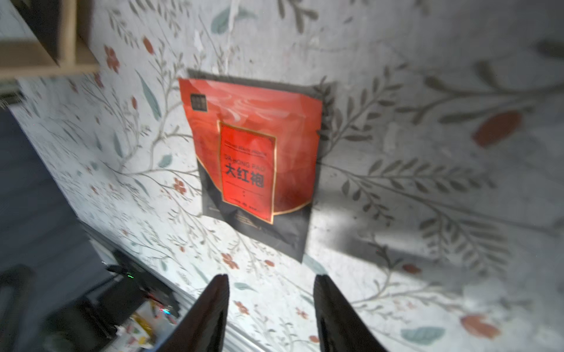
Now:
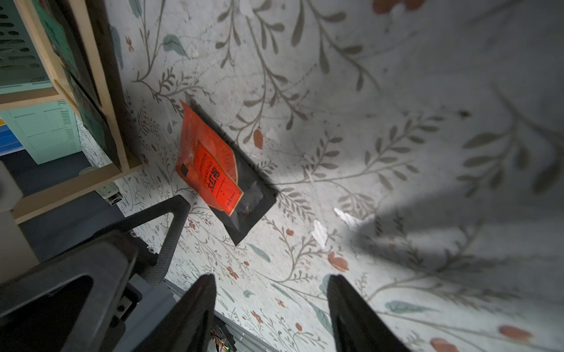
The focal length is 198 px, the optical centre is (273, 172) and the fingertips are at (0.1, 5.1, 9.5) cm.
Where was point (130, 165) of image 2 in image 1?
[77, 60]
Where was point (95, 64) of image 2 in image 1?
out of view
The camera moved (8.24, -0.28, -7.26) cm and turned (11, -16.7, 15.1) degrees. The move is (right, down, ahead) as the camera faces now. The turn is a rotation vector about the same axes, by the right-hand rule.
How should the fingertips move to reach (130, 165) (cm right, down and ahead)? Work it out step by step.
Same point in image 1: (77, 60)
Lens distortion: small
With the camera's turn undone = (77, 60) rotated by (-11, 16.7, -15.1) degrees = (163, 156)
Parallax in x = 163 - 130 = 33 px
Pixels from centre = 163 - 273 = -110 px
Depth = (focal length × move right - pixels from centre × move ahead) / parallax = (198 × 8.24 - (-110) × (-7.26)) / 33 = (1631.52 - 798.6) / 33 = 832.92 / 33 = 25.2 cm
Right of the camera = (x - centre x) × depth / focal length = (130 - 273) × 25.2 / 198 = -18.2 cm
Down from the camera = (y - centre y) × depth / focal length = (165 - 172) × 25.2 / 198 = -0.9 cm
From the fingertips = (right, down, depth) - fingertips = (-18.2, -0.9, 25.2) - (0.1, 5.1, 9.5) = (-18.3, -6.0, 15.7) cm
Between the fingers? no
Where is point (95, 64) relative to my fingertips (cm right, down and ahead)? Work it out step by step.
Same point in image 1: out of view, so can't triangulate
Estimated depth ≈ 15.8 cm
Right of the camera ≈ -14.2 cm
Down from the camera ≈ -8.1 cm
From the fingertips = (right, down, depth) - fingertips = (-14.2, -8.1, 15.8) - (0.1, 5.1, 9.5) = (-14.3, -13.2, 6.3) cm
Between the fingers? no
